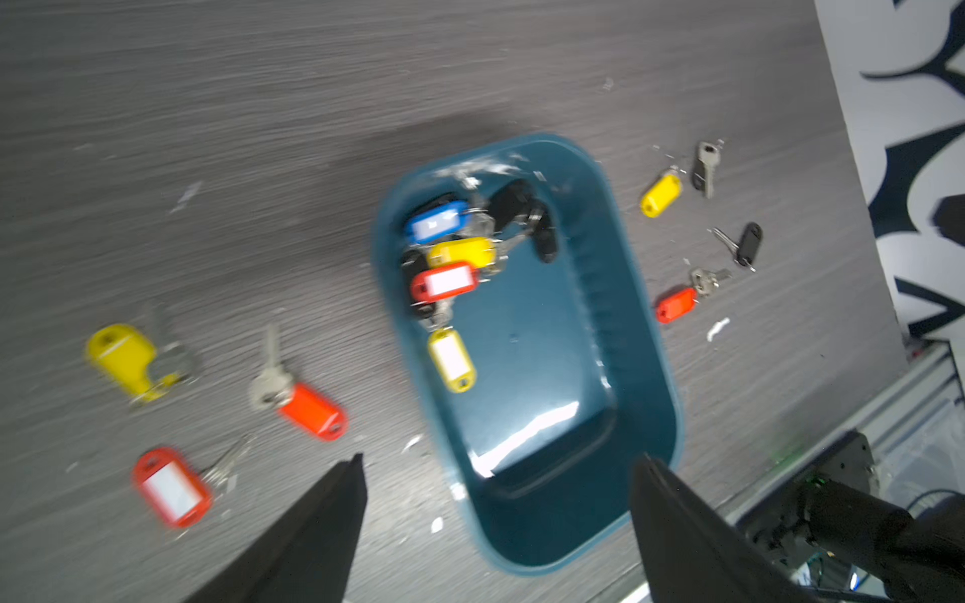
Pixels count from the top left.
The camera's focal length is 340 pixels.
To look directly at the red tag at pixel x=172, y=488, should a person sharing the camera's viewpoint turn right or left?
left
With zero at the image's left edge, would a horizontal ruler reading at the small yellow-tagged key at pixel x=474, y=249 exceed one at the red tag at pixel x=172, y=488?
yes
